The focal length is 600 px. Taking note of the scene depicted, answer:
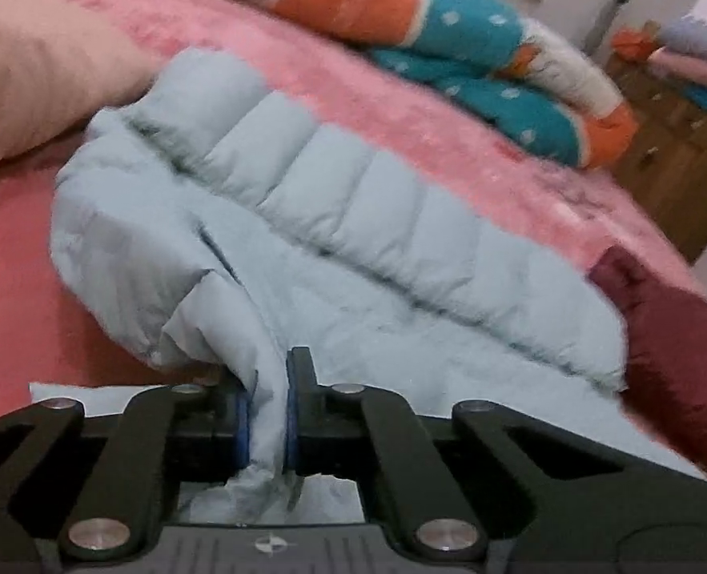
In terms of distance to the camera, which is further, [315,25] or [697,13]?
[697,13]

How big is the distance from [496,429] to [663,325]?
0.486 meters

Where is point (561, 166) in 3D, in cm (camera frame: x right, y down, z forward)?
(40.9, -22.3, 107.1)

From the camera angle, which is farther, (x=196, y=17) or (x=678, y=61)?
(x=678, y=61)

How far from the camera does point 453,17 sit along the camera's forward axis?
98.4cm

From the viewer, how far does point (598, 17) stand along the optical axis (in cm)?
220.1

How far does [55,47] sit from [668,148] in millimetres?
1948

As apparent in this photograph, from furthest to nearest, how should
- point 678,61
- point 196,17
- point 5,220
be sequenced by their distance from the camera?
point 678,61 > point 196,17 > point 5,220

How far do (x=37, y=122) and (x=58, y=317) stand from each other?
0.393 feet

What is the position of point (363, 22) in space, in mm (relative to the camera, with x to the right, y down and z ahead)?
(26, -462, 955)

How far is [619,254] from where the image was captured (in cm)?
60.5

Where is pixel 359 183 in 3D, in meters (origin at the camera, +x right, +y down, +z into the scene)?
(0.004, -0.068, 0.386)

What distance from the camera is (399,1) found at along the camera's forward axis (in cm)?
95.4

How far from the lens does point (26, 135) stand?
286 millimetres

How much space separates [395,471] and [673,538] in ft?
0.125

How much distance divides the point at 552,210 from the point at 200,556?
81.6 cm

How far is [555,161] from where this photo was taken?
1072mm

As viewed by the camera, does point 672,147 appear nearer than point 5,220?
No

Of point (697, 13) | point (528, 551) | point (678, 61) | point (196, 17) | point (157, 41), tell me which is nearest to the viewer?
point (528, 551)

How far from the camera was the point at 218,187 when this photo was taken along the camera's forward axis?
1.129 feet

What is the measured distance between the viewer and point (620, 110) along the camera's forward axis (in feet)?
3.645

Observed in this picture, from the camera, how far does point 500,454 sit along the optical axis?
0.266ft

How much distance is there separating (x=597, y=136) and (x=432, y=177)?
62.9 centimetres
